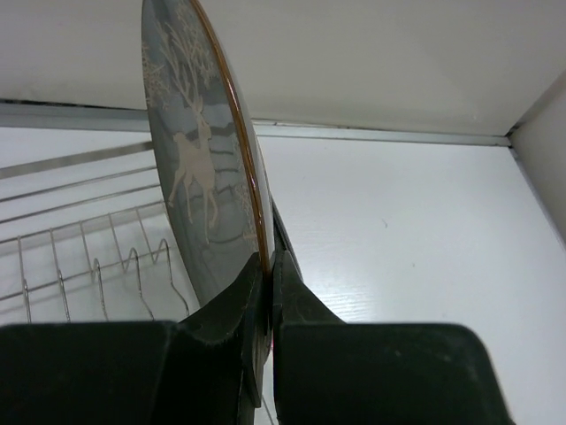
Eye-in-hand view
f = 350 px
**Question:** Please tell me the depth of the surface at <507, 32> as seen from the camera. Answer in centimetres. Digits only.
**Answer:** 47.9

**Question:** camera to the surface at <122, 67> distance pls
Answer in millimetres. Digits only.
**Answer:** 445

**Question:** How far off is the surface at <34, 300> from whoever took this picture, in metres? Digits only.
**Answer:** 0.353

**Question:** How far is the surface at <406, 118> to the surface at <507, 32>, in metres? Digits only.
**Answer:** 0.177

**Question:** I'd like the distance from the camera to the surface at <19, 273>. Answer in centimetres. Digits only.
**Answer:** 36.3

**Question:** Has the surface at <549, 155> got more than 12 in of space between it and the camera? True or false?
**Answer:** true

